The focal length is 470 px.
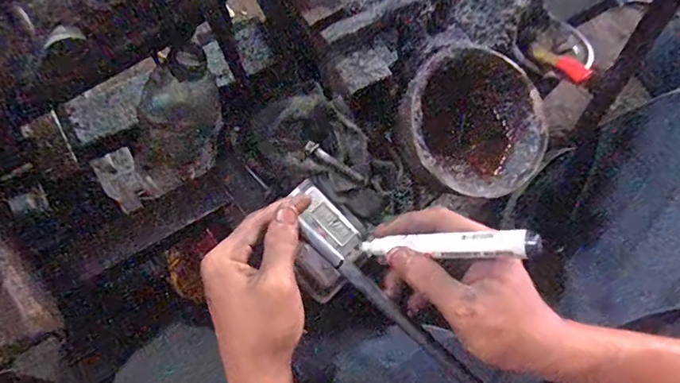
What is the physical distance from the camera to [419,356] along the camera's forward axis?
1.274ft

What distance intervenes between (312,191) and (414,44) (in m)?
0.15

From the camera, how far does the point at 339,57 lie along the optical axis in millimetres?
393

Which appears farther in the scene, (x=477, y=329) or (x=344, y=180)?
(x=344, y=180)

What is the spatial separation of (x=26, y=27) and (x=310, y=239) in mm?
232

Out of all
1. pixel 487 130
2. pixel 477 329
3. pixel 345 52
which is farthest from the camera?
pixel 487 130

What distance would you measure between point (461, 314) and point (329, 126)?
19.3 cm

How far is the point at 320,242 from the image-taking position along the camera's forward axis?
34.8cm

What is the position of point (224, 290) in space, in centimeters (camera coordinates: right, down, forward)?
(-7.7, 6.6, 31.7)

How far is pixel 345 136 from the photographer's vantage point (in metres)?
0.41

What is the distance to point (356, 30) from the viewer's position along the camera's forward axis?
0.39 m

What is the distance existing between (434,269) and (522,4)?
0.832 ft

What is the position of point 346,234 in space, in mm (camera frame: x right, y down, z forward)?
(6, 35, 387)

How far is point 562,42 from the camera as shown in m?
0.47

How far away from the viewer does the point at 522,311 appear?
0.30 meters

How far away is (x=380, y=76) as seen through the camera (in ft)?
1.28

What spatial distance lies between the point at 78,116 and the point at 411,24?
35.5cm

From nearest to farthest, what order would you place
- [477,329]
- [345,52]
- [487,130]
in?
1. [477,329]
2. [345,52]
3. [487,130]

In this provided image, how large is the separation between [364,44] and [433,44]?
0.06m

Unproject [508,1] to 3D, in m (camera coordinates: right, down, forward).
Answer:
(0.145, -0.164, 0.407)

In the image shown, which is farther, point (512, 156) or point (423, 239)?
point (512, 156)

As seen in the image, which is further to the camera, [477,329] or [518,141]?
[518,141]

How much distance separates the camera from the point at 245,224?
0.34 metres
